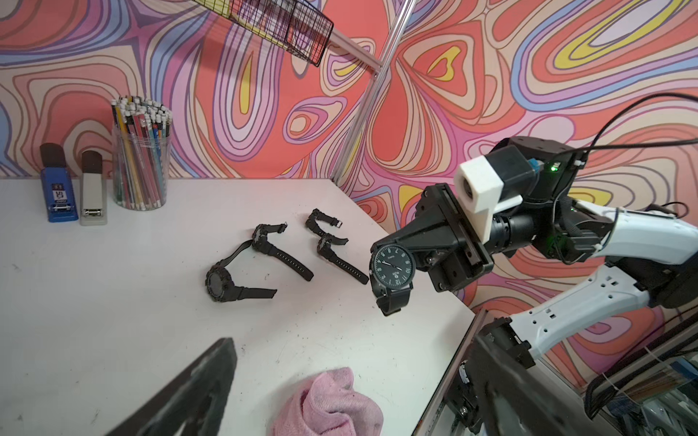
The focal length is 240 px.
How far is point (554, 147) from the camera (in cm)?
26.2
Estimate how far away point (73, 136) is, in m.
0.47
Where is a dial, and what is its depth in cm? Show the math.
Position in the image: (393, 261)
Edge pixels: (378, 281), (408, 252)
Size in the image = sqrt((408 - 378)^2 + (281 - 252)^2) = 42 px
Real size ≈ 3.9 cm
Depth = focal length * real size / size in the image = 240 * 3.9 / 42 = 22.3 cm
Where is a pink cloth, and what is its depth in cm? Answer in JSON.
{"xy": [325, 409], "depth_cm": 31.1}
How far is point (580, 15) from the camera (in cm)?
57.0
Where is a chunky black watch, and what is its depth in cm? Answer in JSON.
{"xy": [263, 246], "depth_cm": 51.9}
